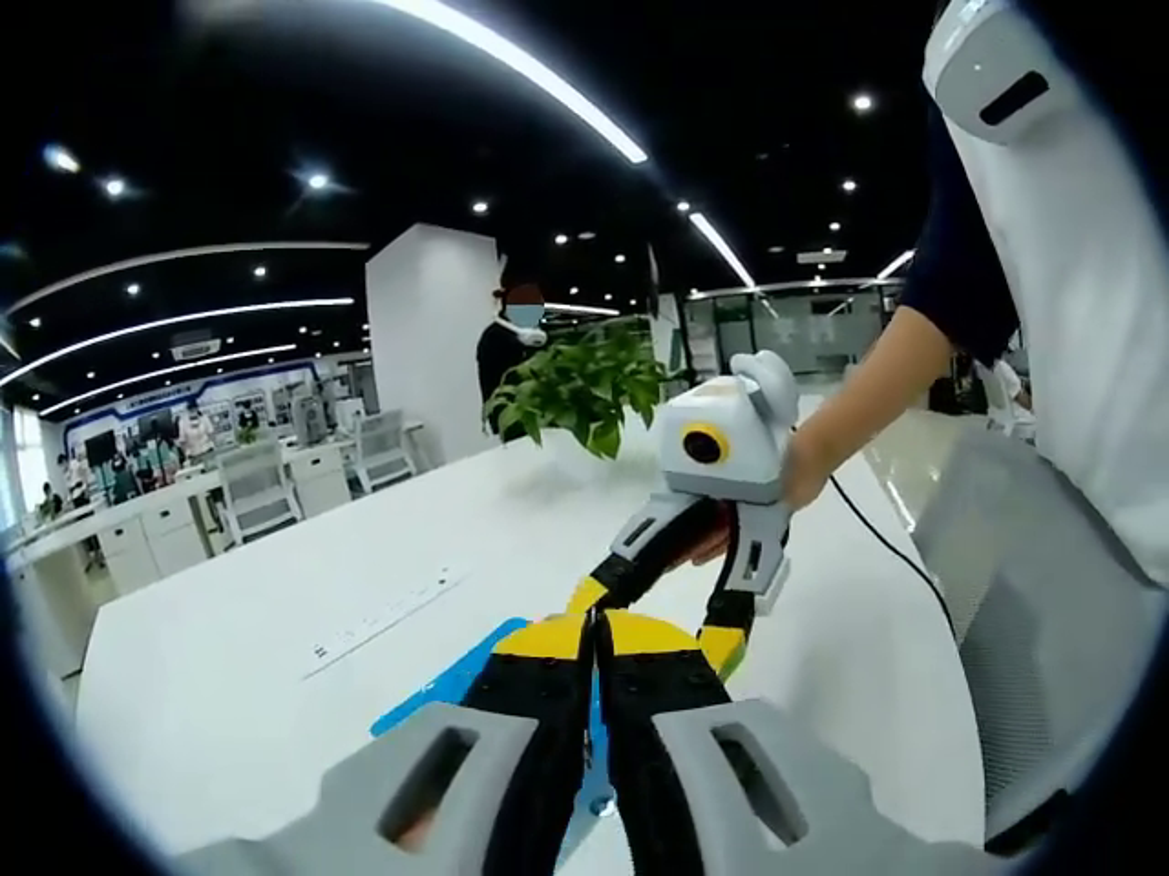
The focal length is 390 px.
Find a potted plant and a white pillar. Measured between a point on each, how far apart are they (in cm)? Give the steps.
Potted plant: at (585, 387), depth ≈ 74.2 cm
White pillar: at (430, 349), depth ≈ 302.8 cm
Offset in the image plane ≈ 152.4 cm
Depth offset = 302.8 − 74.2 = 228.6 cm
Straight-line distance = √(offset in the image plane² + depth offset²) = √(152.4² + 228.6²) = 274.7 cm
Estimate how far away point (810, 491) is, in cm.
24.4
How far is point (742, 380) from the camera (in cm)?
21.8
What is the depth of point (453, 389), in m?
3.21
